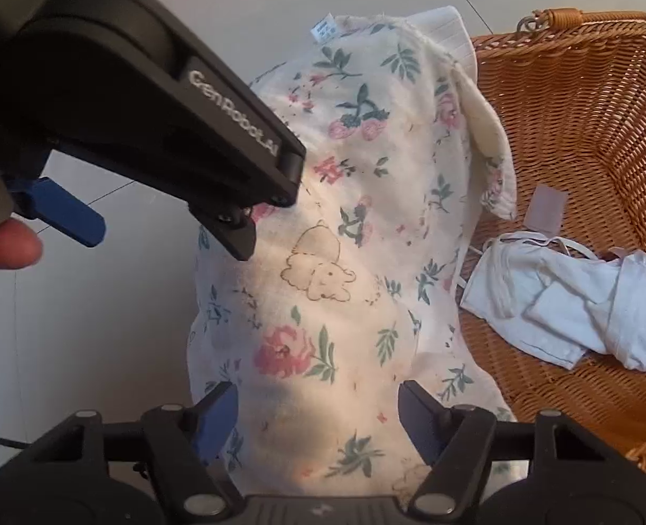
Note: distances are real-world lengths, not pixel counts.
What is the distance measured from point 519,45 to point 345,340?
24.2cm

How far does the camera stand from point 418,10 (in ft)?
1.530

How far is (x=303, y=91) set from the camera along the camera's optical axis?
0.698ft

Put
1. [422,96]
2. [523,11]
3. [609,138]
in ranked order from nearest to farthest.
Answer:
[422,96] → [609,138] → [523,11]

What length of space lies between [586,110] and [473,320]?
23.8 centimetres

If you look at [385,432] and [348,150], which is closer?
[385,432]

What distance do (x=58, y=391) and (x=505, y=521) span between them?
22.55 inches

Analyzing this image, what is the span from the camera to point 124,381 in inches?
16.35

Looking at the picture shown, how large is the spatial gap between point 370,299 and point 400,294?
0.175 ft

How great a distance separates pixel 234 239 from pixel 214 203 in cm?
3.3

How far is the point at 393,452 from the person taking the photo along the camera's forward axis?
0.569 ft

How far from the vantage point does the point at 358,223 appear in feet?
0.786

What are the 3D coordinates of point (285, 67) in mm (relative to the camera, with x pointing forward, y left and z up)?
(214, 22, 117)

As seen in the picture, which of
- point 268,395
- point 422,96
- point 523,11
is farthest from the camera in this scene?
point 523,11

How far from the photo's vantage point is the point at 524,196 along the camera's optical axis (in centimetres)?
35.6

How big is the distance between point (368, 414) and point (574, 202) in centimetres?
31.2

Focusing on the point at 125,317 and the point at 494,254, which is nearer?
the point at 494,254

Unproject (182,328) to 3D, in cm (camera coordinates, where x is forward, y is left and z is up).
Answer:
(41.5, 15.7, -7.2)

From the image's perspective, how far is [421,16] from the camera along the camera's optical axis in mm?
200

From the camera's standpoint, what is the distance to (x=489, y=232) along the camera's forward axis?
35.5 cm

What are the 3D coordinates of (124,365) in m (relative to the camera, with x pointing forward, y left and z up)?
(0.420, 0.241, -0.121)

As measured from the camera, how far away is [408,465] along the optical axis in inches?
6.45

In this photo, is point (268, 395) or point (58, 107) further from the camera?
point (268, 395)
